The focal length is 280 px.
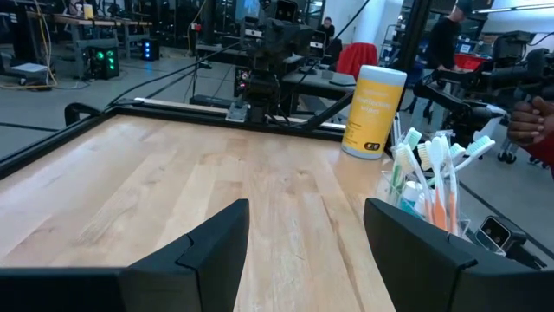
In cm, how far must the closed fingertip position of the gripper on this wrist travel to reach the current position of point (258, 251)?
26.6

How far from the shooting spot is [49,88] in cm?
355.3

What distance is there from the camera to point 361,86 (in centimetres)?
65.9

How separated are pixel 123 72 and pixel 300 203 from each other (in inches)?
214.55

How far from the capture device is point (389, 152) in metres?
0.756

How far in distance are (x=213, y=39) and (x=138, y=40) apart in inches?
188.60

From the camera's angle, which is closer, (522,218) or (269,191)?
(269,191)

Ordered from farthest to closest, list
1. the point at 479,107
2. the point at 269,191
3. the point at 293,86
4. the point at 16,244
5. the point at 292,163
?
the point at 293,86
the point at 479,107
the point at 292,163
the point at 269,191
the point at 16,244

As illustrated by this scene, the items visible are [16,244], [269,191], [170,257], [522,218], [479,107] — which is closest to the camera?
[170,257]

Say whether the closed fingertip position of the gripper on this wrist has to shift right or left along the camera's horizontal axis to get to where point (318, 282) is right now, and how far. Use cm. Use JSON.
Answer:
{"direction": "right", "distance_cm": 3.6}

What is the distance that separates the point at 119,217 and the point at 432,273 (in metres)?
0.397

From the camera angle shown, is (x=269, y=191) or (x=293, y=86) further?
(x=293, y=86)

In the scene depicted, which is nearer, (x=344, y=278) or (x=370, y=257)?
(x=344, y=278)

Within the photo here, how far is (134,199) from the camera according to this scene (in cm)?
41.3

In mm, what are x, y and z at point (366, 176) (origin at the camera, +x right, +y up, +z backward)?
(189, -38, -606)

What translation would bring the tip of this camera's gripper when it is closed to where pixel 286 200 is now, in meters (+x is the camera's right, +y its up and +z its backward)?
(0.003, -0.051, -0.363)

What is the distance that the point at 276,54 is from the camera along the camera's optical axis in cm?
57.6

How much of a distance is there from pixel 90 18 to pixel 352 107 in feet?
15.962

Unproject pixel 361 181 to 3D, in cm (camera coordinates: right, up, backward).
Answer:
(17.0, -4.7, -58.0)

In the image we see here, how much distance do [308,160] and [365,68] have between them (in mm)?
251

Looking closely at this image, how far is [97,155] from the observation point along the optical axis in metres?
0.513

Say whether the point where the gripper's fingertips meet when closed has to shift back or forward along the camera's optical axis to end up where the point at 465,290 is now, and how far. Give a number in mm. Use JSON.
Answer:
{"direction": "back", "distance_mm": 53}

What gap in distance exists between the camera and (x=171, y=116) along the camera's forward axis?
739mm

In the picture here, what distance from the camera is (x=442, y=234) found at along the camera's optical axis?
7.3 cm

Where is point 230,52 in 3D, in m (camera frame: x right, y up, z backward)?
(-0.224, 0.491, -1.290)

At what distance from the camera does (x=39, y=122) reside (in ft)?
8.619

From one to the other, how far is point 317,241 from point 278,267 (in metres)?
0.077
